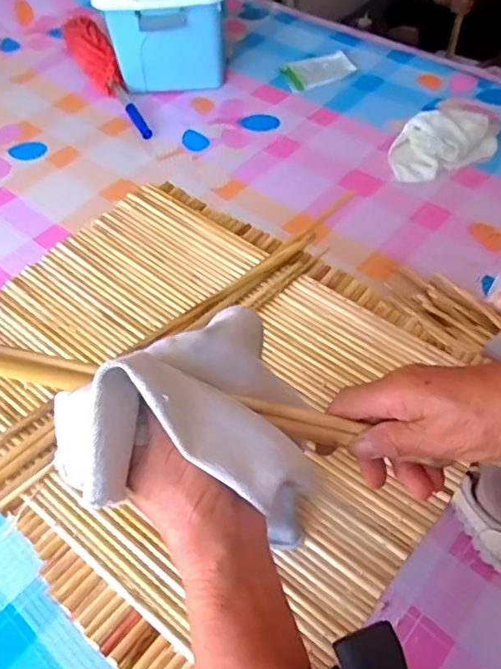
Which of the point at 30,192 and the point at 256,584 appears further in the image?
the point at 30,192

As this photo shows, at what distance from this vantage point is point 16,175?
116.1 cm

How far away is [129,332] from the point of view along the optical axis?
2.037 ft

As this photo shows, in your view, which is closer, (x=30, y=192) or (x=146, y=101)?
(x=30, y=192)

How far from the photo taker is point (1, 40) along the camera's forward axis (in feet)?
4.817

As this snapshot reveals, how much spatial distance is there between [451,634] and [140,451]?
533 millimetres

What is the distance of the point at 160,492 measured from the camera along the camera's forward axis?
0.301m

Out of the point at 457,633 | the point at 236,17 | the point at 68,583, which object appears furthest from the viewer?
the point at 236,17

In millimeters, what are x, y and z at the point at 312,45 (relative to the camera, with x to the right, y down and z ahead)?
(152, -708, 1446)

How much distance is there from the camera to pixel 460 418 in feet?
1.024

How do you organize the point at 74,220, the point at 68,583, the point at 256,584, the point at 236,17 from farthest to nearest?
the point at 236,17, the point at 74,220, the point at 68,583, the point at 256,584

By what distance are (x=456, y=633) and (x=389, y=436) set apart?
0.462 metres

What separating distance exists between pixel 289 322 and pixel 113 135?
847 mm

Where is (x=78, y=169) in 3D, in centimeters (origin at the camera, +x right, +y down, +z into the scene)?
(-36.0, -34.5, 121.6)

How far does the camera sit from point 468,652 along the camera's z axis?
668 mm

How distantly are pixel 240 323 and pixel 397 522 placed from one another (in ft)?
0.778

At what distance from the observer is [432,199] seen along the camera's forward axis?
1127mm

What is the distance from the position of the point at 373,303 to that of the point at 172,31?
0.885 metres

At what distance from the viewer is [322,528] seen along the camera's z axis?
0.496m

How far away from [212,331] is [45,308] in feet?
1.148

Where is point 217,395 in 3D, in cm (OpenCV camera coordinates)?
(-1.9, 3.5, 33.4)

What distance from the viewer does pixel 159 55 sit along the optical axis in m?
1.273

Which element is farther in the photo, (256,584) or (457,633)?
(457,633)
